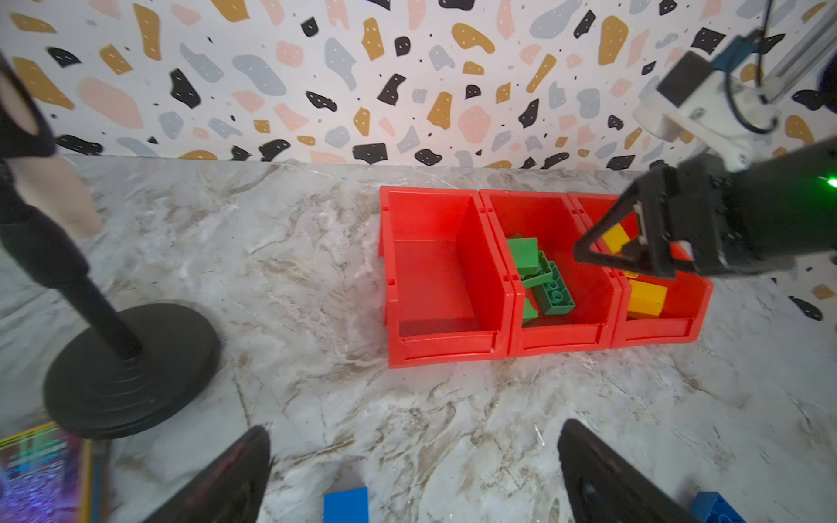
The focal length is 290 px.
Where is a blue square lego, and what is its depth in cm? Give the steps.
Position in the image: (347, 505)
Edge pixels: (324, 505), (367, 505)
Size in the image = 367 − 324 = 43 px
Actual size ≈ 3.1 cm
Depth = focal length × actual size ÷ size in the image = 290 × 3.1 ÷ 43 = 20.9 cm
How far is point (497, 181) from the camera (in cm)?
50.1
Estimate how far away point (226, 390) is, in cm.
26.8
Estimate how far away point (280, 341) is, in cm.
30.0
